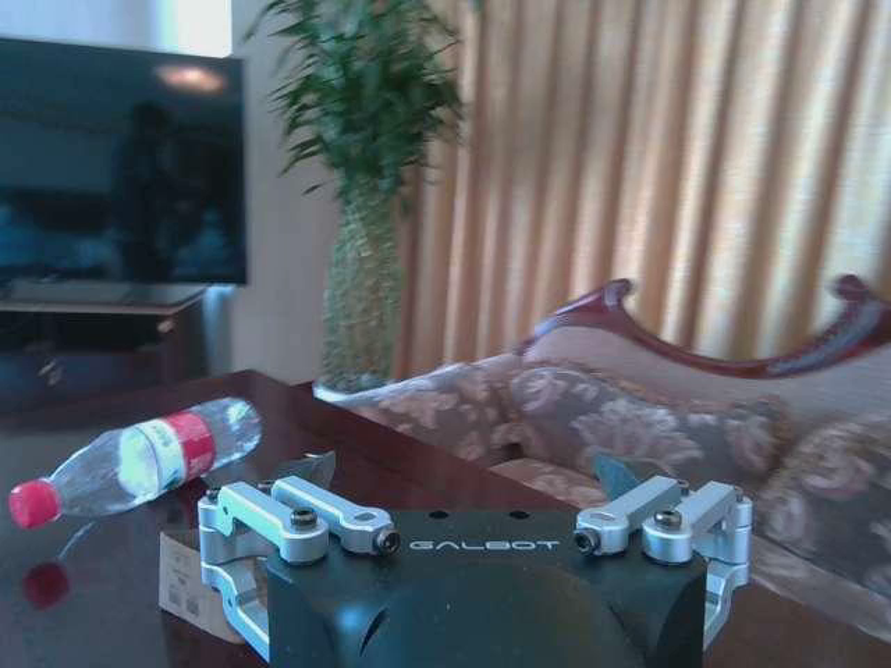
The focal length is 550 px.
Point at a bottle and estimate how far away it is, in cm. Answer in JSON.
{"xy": [139, 459], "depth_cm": 43.8}
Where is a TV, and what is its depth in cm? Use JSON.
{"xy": [119, 155], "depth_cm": 216.3}
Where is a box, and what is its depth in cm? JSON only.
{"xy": [177, 576], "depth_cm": 33.1}
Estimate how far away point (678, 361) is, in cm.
153.3
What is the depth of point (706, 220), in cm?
193.8
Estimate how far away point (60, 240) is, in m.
2.17
